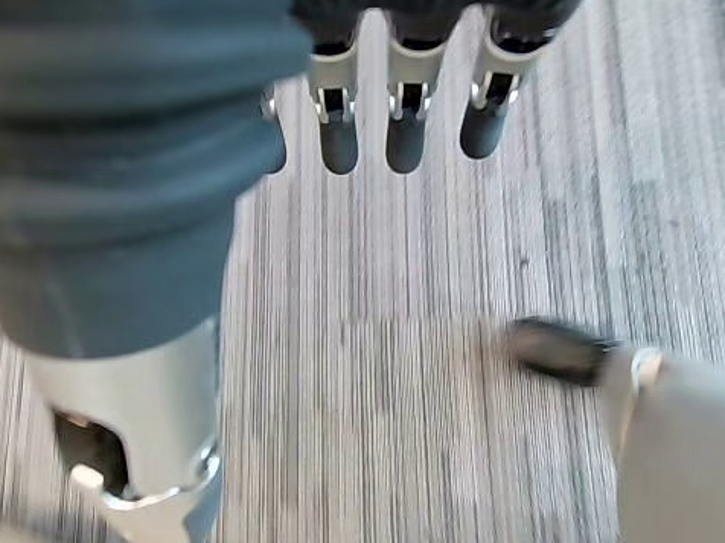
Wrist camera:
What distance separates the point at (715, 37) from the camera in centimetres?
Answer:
57
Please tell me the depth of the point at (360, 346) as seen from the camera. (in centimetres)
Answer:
67
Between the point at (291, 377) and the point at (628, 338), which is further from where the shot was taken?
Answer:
point at (291, 377)
